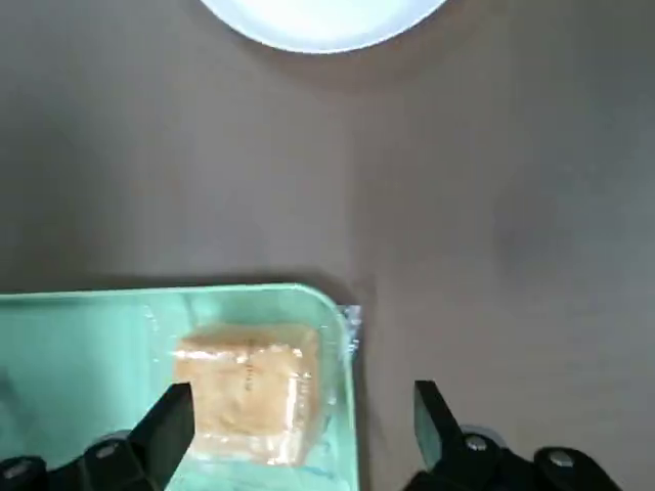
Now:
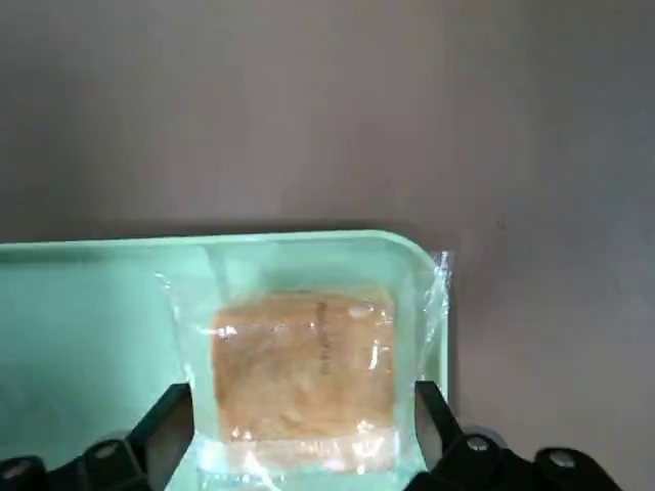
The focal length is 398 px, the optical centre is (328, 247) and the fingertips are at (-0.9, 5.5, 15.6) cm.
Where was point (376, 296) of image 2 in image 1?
[294, 333]
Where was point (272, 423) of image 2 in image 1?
[213, 424]
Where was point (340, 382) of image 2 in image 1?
[262, 396]
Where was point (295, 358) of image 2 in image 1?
[231, 377]
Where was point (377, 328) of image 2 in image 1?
[289, 360]
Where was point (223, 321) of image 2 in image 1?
[184, 348]
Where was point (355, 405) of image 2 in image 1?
[271, 414]
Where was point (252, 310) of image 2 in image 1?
[204, 341]
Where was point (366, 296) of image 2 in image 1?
[287, 333]
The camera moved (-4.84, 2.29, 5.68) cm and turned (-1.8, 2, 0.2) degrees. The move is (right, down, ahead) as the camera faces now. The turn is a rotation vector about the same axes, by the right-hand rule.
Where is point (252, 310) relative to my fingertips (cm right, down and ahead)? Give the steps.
In image 1: (204, 341)
Lens distortion: small
Corrected for the turn = (204, 341) rotated by (1.8, -2, -0.2) degrees = (190, 329)
Disparity in x = 190 - 252 = -62 px
Pixels from centre = 190 - 328 = -138 px
Depth = (focal length × move right - pixels from centre × move ahead) / disparity = (398 × (-4.84) - (-138) × 5.68) / (-62) = (-1926.32 - (-783.84)) / (-62) = -1142.48 / (-62) = 18.4 cm
Right of the camera = (x - centre x) × depth / focal length = (252 - 328) × 18.4 / 398 = -3.5 cm
Down from the camera = (y - centre y) × depth / focal length = (310 - 247) × 18.4 / 398 = 2.9 cm
Offset = (right, down, depth) - fingertips = (-3.5, 2.9, 18.4) - (-0.9, 5.5, 15.6) = (-2.6, -2.6, 2.8) cm
Between the fingers? no
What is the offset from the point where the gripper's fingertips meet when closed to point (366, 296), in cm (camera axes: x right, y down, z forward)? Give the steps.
In image 1: (287, 333)
Lens distortion: small
Corrected for the turn = (287, 333) rotated by (1.8, -2, -0.2) degrees = (273, 320)
Disparity in x = 273 - 366 = -93 px
Pixels from centre = 273 - 328 = -55 px
Depth = (focal length × move right - pixels from centre × move ahead) / disparity = (398 × (-4.84) - (-55) × 5.68) / (-93) = (-1926.32 - (-312.4)) / (-93) = -1613.92 / (-93) = 17.4 cm
Right of the camera = (x - centre x) × depth / focal length = (366 - 328) × 17.4 / 398 = 1.7 cm
Down from the camera = (y - centre y) × depth / focal length = (296 - 247) × 17.4 / 398 = 2.1 cm
Offset = (right, down, depth) - fingertips = (1.7, 2.1, 17.4) - (-0.9, 5.5, 15.6) = (2.6, -3.4, 1.8) cm
Between the fingers? no
